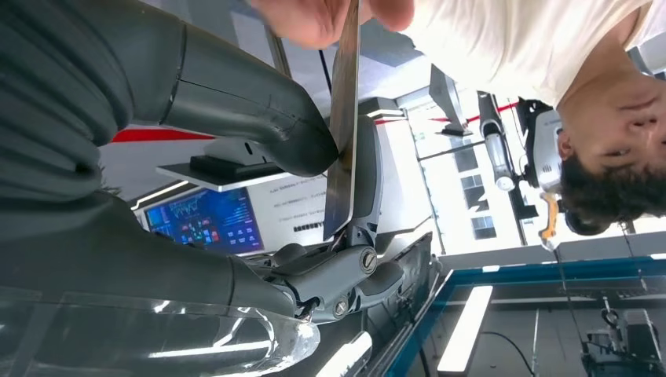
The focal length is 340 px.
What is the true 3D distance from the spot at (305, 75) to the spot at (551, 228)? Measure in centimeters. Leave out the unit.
284
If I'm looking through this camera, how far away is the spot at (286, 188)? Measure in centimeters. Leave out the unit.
649
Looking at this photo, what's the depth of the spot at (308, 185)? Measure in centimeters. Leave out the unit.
628
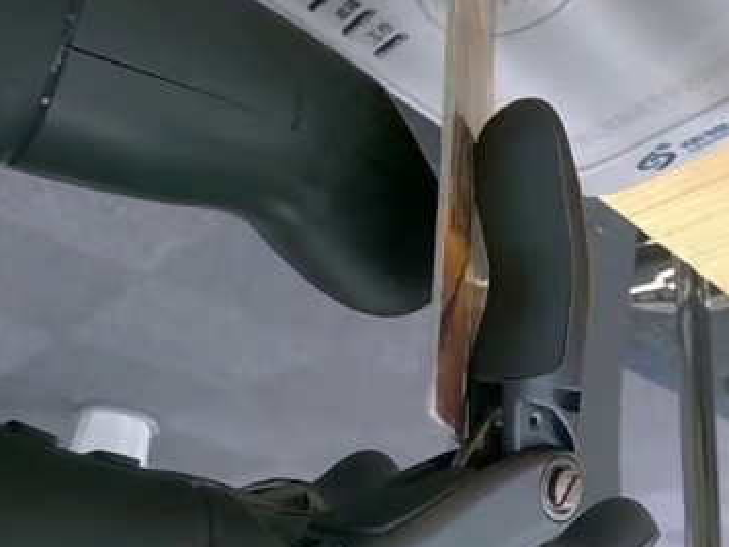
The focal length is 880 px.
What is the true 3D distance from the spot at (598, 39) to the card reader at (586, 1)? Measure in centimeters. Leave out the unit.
1
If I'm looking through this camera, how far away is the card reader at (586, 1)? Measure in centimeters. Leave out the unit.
16
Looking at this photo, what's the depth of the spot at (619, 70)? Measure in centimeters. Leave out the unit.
18
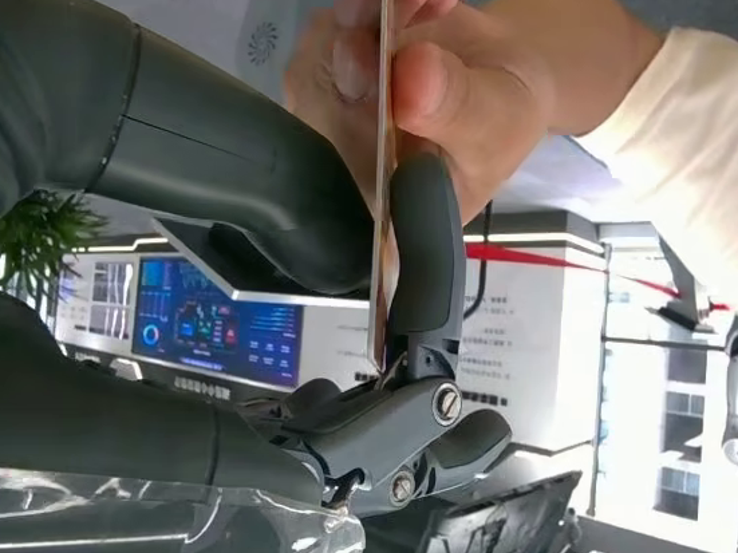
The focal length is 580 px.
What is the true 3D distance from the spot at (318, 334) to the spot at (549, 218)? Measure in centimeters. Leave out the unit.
287
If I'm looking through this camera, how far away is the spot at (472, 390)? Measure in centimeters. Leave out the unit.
566
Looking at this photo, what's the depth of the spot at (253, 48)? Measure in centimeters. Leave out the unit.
125
